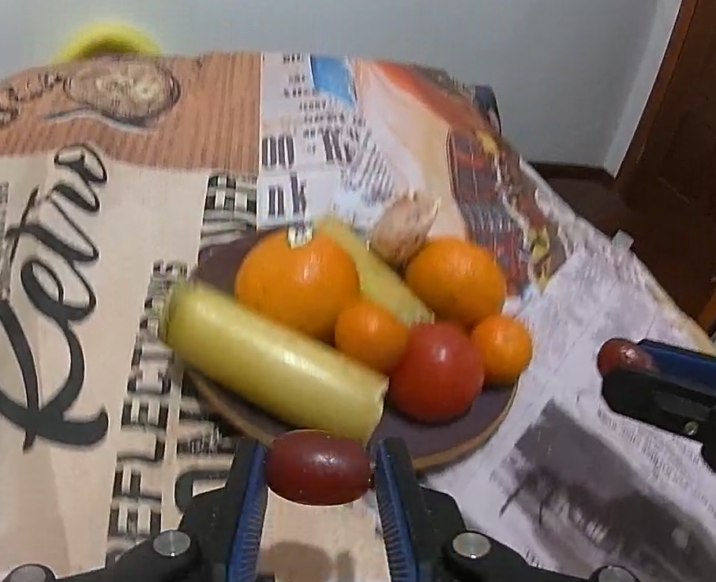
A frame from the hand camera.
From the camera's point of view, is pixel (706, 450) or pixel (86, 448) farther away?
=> Looks like pixel (86, 448).
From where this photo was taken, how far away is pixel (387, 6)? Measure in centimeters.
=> About 125.3cm.
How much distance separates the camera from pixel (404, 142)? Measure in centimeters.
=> Estimated at 46.3cm.
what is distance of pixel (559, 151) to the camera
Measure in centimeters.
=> I'd say 193.9cm.
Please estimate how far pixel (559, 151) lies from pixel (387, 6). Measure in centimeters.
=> It's about 106.2cm.
